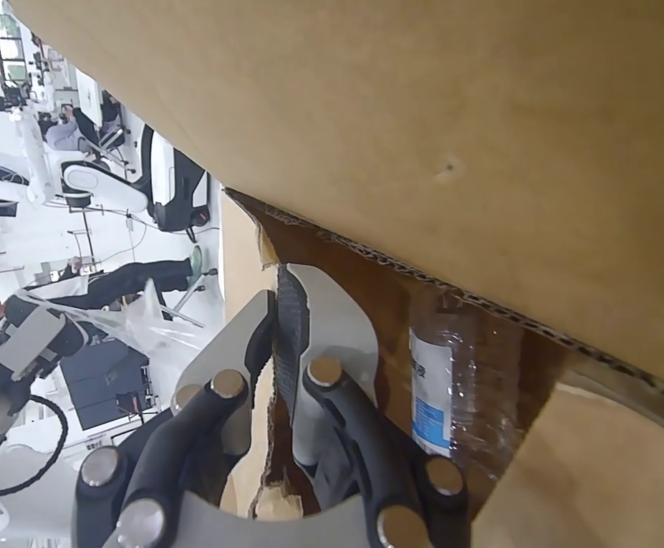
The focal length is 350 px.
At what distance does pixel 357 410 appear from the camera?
7.7 cm

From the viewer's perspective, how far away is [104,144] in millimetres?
3258

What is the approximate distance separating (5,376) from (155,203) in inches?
79.92

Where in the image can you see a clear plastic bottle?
(450,385)

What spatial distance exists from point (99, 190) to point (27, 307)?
1970 millimetres

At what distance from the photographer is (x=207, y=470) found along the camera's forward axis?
72 mm

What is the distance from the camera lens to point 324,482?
0.274 feet

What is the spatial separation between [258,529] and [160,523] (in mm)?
16

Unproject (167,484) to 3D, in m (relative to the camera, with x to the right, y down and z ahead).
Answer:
(-0.030, 0.039, 0.057)

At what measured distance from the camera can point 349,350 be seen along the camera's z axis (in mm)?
94

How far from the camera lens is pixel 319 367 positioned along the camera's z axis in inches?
3.33

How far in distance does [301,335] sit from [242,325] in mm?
21

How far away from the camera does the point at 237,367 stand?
89mm

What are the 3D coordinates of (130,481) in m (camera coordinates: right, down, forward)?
(-0.040, 0.042, 0.061)

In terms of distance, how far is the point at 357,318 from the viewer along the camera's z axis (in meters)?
0.100
